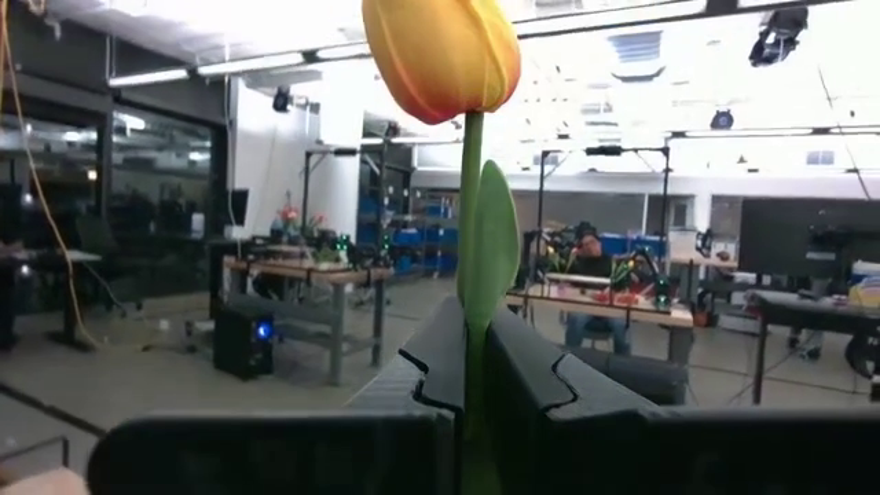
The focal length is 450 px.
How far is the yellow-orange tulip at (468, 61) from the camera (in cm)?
9.4
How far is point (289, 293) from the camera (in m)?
3.670
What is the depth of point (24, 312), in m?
3.644
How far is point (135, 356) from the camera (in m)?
3.574
